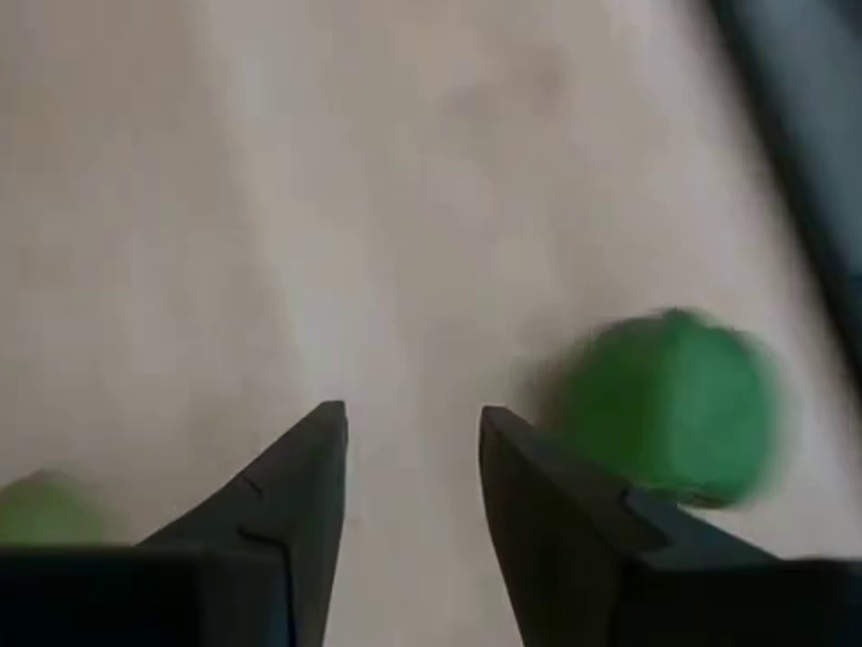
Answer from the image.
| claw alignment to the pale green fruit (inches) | 4.2 to the left; 2.3 down |
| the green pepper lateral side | right |
